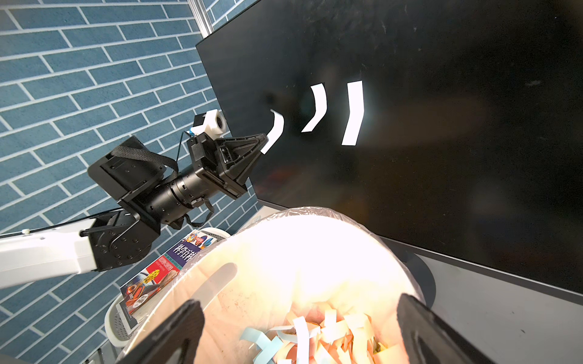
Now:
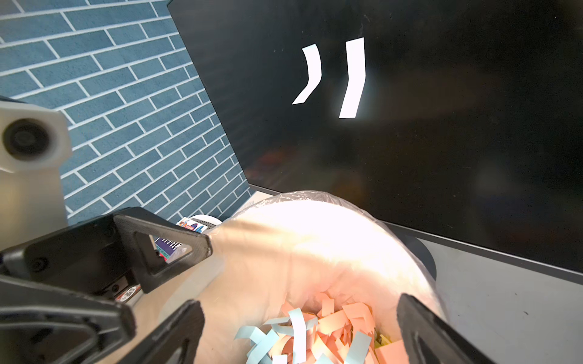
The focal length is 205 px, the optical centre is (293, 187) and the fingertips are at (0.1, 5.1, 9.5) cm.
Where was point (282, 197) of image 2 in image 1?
[290, 212]
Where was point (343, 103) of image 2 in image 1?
[345, 132]
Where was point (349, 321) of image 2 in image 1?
[349, 331]
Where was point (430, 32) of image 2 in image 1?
[423, 74]
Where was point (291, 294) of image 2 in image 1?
[296, 304]
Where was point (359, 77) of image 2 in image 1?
[359, 112]
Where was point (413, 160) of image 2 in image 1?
[407, 182]
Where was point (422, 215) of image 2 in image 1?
[417, 232]
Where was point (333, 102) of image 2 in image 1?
[337, 132]
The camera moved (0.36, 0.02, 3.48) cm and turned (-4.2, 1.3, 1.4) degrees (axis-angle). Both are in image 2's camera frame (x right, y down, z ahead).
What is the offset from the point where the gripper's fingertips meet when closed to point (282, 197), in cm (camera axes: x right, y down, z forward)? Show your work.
Match in image 1: (290, 212)
Lens distortion: small
Without the rotation = (290, 212) rotated by (4.2, -1.3, -1.4) degrees = (286, 197)
Shift in x = 286 − 282 = 4 px, too small to triangulate
Depth by eye ≈ 24.7 cm
Right of the camera = (x − centre x) × depth ÷ focal length = (282 − 293) × 24.7 ÷ 205 = -1.3 cm
Down from the camera = (y − centre y) × depth ÷ focal length = (197 − 187) × 24.7 ÷ 205 = 1.2 cm
From the fingertips = (right, down, depth) − fingertips = (-1.3, 1.2, 24.7) − (0.1, 5.1, 9.5) = (-1.4, -3.9, 15.2) cm
Is that point where the fingertips would close? no
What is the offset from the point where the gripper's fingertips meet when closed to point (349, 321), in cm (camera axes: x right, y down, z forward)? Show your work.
Match in image 1: (349, 331)
Lens distortion: small, but non-square pixels can throw off triangulation
Depth by eye ≈ 29.3 cm
Right of the camera ≈ 7.9 cm
Down from the camera ≈ 17.9 cm
From the fingertips = (right, down, depth) − fingertips = (7.9, 17.9, 29.3) − (0.1, 5.1, 9.5) = (7.8, 12.8, 19.8) cm
Is that point where the fingertips would close? no
